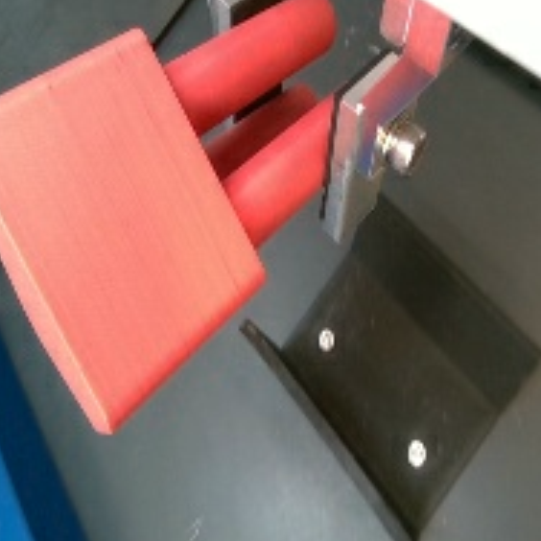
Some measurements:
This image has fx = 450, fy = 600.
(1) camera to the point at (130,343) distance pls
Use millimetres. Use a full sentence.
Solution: The distance from the camera to the point at (130,343) is 90 millimetres.
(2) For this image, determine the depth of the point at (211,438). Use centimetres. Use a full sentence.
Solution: Looking through the camera, the point at (211,438) is about 31.9 centimetres away.
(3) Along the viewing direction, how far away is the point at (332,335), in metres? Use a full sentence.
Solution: In this image, the depth of the point at (332,335) is roughly 0.297 metres.
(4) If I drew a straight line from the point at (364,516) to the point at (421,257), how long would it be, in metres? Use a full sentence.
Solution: The direct distance between the point at (364,516) and the point at (421,257) works out to 0.124 metres.
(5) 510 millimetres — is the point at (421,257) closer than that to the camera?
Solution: Yes
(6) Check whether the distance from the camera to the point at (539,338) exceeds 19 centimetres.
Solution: Yes
